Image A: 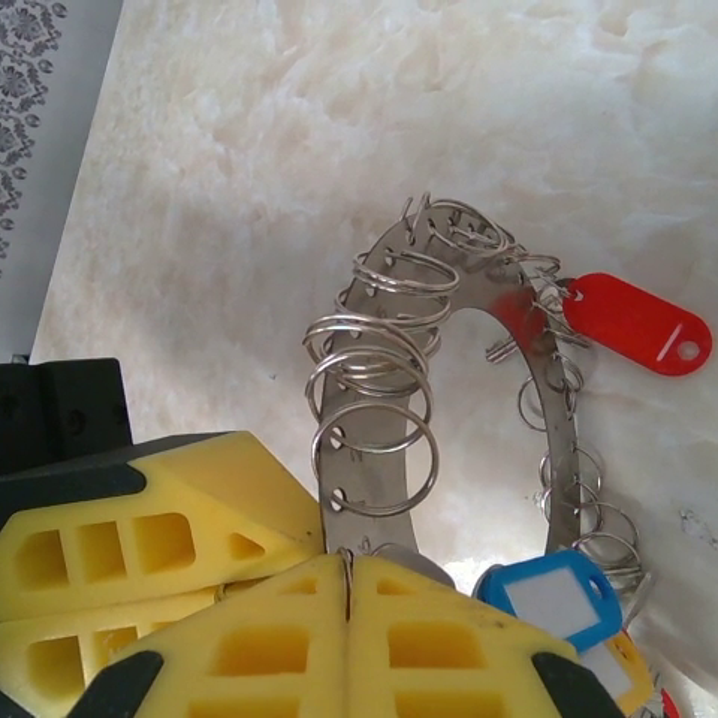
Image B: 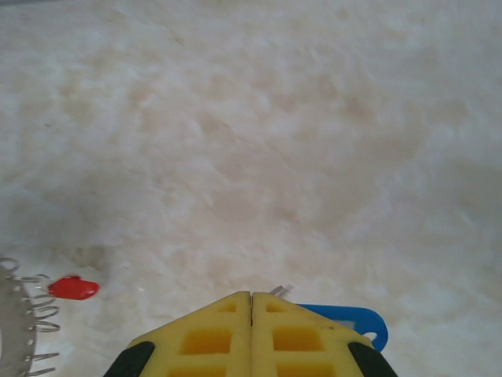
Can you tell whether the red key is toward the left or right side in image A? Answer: right
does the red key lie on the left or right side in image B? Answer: left
